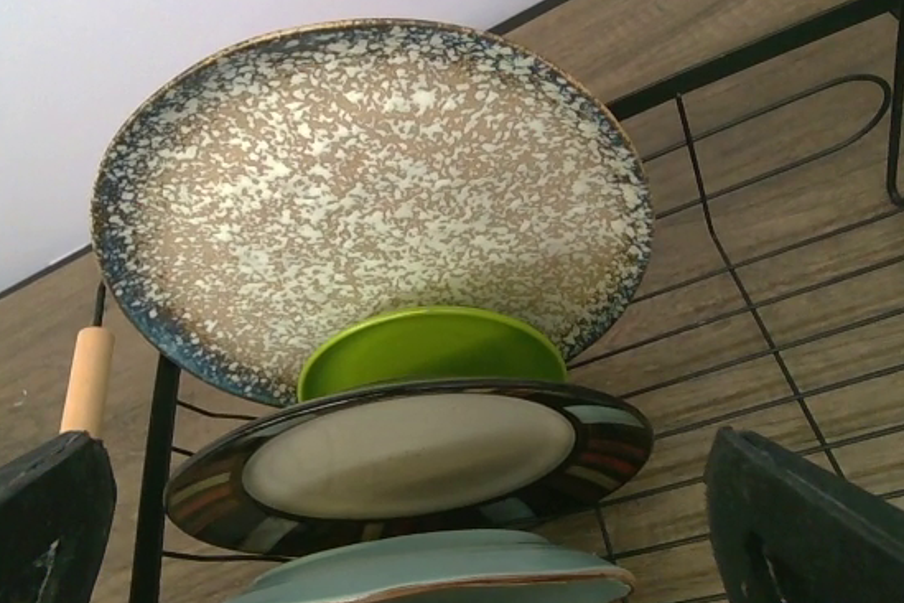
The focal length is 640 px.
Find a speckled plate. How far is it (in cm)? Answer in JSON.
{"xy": [328, 177], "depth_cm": 29.7}
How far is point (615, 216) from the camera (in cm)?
31.4
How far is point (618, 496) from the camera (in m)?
0.357
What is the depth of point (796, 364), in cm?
34.6
